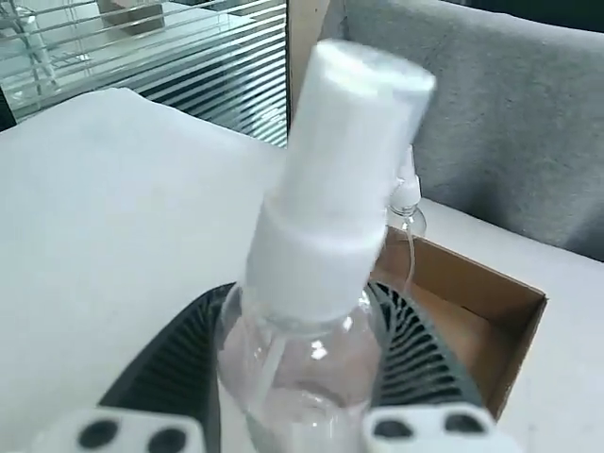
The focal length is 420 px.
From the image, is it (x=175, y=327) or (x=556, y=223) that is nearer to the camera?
(x=175, y=327)

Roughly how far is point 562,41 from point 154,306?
1.348 feet

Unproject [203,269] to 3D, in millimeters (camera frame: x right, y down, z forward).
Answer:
(-101, 40, 400)

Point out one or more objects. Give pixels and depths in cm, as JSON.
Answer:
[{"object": "bottle", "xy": [293, 378], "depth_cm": 10.8}, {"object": "cardboard box", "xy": [472, 302], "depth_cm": 36.4}]

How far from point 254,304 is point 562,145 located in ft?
1.270

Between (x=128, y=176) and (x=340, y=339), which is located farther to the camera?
(x=128, y=176)

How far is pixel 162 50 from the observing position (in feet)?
2.765

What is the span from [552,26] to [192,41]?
738 mm

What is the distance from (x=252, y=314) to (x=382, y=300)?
0.035 metres

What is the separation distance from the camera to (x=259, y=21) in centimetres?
103.7

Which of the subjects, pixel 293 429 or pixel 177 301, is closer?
pixel 293 429

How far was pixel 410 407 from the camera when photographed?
0.267 ft

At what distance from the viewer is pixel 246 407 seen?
105mm

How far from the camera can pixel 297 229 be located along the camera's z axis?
90 millimetres

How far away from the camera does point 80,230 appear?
0.433m

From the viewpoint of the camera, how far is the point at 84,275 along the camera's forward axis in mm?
390

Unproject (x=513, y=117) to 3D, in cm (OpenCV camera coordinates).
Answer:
(19.2, -10.4, 40.6)

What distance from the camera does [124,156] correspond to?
53.7 centimetres
